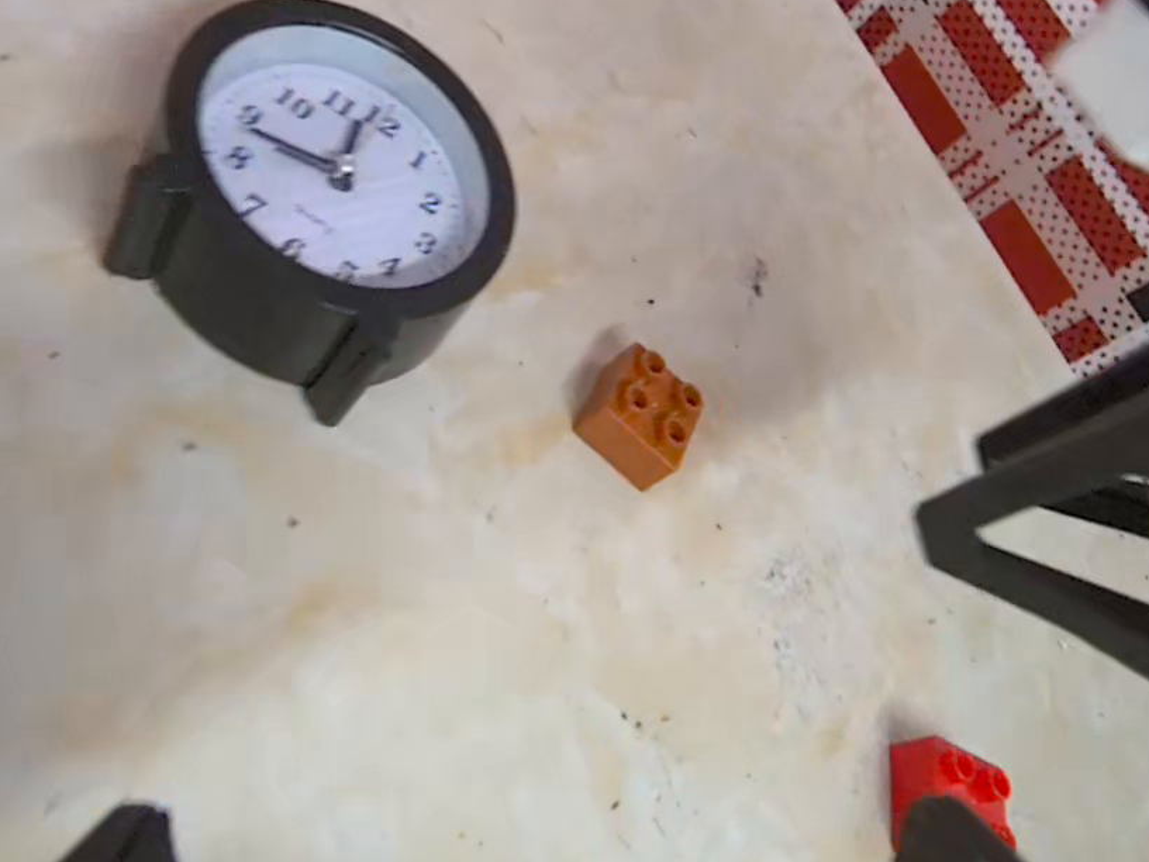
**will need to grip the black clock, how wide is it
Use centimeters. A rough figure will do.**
10

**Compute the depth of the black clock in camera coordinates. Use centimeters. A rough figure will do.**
27

